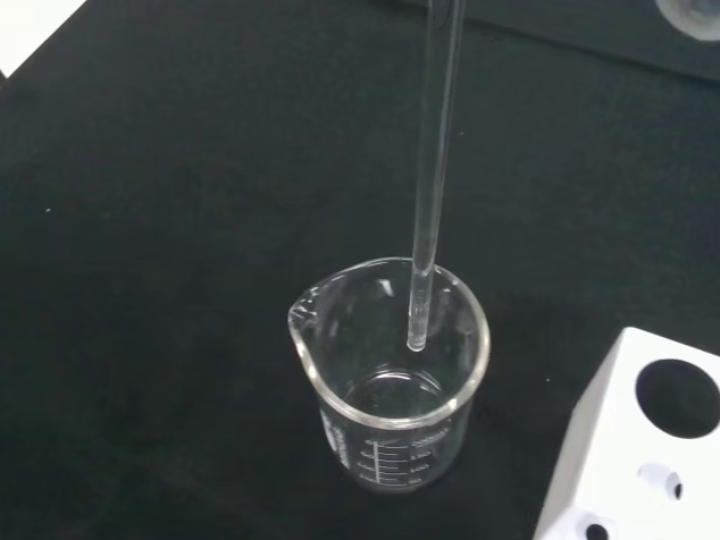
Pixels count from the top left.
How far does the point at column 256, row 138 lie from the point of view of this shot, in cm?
Estimated at 43.6 cm.
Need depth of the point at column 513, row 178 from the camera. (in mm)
412 mm from the camera.
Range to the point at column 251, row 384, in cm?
Somewhere near 34.7 cm.
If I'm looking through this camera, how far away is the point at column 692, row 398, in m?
Looks like 0.248 m.
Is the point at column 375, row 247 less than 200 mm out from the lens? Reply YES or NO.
NO
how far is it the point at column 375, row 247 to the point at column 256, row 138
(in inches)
They're about 4.4 in apart.
